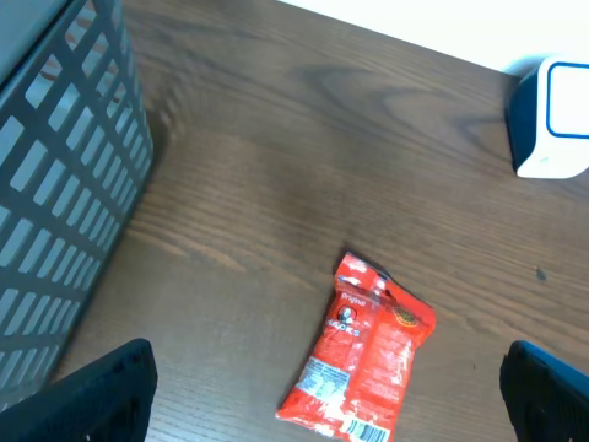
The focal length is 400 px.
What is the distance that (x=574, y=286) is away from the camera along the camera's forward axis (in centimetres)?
44.1

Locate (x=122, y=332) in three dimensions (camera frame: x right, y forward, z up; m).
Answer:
(-0.163, 0.392, -0.106)

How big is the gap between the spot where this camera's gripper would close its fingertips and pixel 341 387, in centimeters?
29.2

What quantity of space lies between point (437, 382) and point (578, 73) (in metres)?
0.378

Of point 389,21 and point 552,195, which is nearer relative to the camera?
point 552,195

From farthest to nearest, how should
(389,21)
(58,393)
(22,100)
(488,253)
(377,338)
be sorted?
(389,21)
(488,253)
(377,338)
(22,100)
(58,393)

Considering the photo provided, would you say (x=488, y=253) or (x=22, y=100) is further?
(x=488, y=253)

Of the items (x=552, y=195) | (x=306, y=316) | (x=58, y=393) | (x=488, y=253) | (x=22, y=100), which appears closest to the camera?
(x=58, y=393)

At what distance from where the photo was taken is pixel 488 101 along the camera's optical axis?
50.7 centimetres

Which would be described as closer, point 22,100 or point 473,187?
point 22,100

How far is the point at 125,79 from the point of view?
0.287 m

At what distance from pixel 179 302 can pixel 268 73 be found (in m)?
0.287

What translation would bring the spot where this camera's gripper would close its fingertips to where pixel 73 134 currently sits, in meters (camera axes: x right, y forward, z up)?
(-0.133, 0.142, 0.083)

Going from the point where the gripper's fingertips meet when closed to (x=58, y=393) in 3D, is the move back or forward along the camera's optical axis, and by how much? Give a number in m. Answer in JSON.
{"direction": "back", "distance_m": 0.025}

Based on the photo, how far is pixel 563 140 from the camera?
422 mm

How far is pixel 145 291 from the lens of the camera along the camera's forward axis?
1.327 feet

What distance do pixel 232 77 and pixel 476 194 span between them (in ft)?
1.069

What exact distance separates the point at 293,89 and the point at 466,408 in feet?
1.329

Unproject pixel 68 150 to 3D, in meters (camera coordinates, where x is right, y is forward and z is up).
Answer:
(-0.129, 0.237, 0.040)

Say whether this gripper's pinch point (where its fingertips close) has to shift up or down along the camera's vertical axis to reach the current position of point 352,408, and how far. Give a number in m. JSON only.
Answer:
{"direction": "down", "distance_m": 0.135}

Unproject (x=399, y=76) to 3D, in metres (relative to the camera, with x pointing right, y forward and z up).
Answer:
(0.136, 0.506, 0.187)

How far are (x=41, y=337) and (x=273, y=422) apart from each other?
0.209 m

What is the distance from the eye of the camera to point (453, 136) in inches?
19.14

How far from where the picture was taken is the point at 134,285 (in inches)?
15.96

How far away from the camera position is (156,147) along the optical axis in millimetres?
450

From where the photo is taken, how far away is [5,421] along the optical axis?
0.204 ft

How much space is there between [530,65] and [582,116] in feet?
0.378
